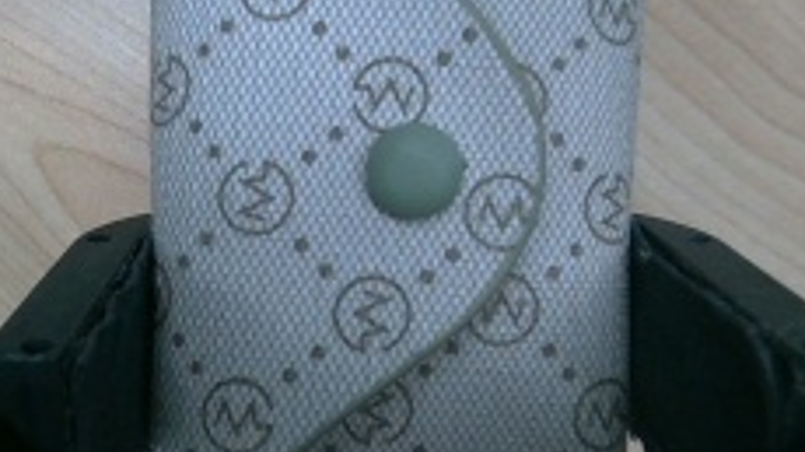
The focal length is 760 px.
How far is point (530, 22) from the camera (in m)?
0.084
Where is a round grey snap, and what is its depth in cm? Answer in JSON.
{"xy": [414, 173], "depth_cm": 8.2}
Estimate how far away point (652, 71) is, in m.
0.184
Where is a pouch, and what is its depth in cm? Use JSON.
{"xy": [397, 127], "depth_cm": 8.4}
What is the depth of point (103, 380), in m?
0.073
